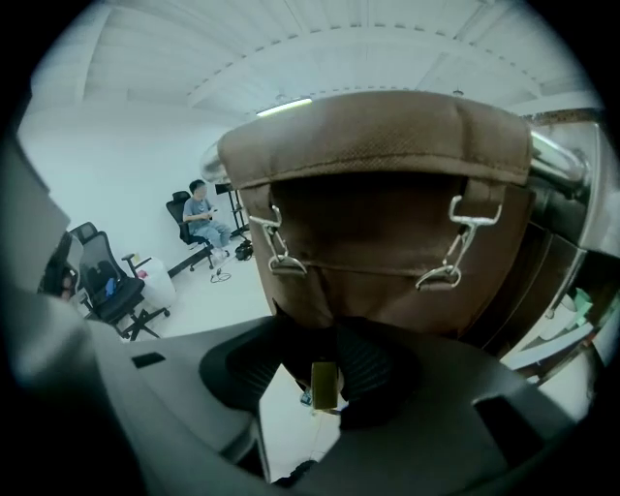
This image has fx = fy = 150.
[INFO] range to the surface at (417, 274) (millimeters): 84
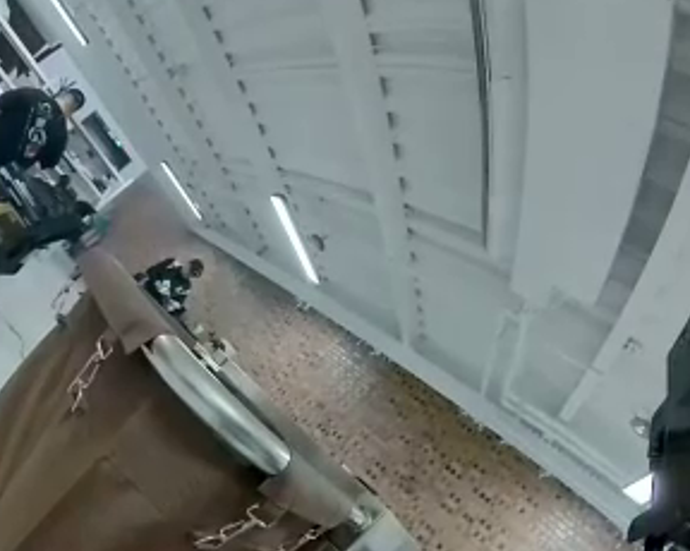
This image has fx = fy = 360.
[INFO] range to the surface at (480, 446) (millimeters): 3009
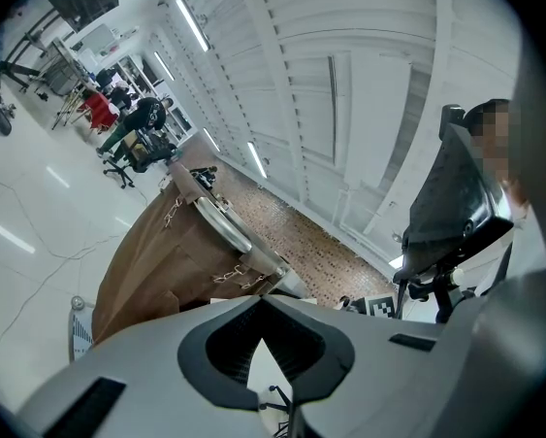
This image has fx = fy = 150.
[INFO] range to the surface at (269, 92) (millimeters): 1923
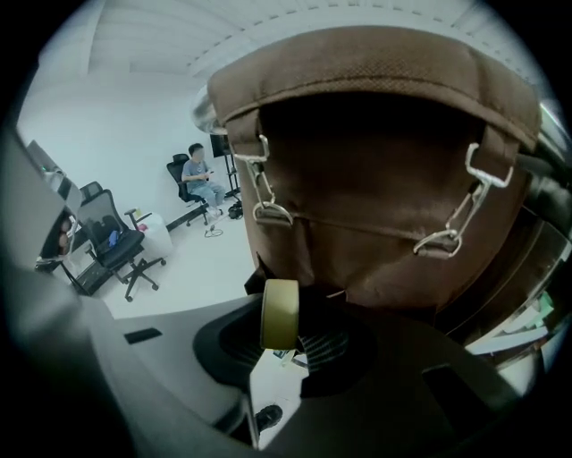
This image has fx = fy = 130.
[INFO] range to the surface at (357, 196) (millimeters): 70
